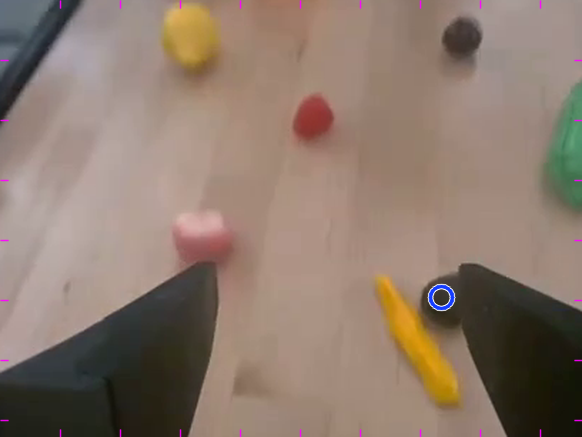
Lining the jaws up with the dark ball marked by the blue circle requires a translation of 0.055 meters to the right and 0.056 meters down.
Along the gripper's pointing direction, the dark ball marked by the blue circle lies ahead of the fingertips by 0.089 meters.
